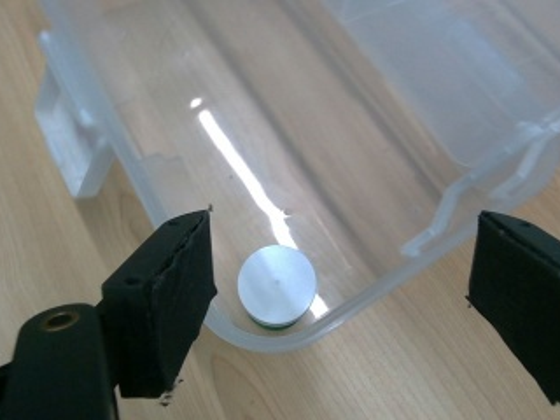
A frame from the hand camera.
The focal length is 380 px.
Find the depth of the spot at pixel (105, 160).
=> 19.5 centimetres from the camera.
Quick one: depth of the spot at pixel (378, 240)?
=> 26.2 centimetres or so.
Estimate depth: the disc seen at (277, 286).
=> It's about 22.9 centimetres away.
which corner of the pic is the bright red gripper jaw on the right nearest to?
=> The jaw on the right is black, not red, and it's nearest the bottom right corner.
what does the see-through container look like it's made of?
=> clear plastic
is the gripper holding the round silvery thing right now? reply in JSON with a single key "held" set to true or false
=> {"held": false}
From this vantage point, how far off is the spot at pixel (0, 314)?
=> Its depth is about 23.6 centimetres.
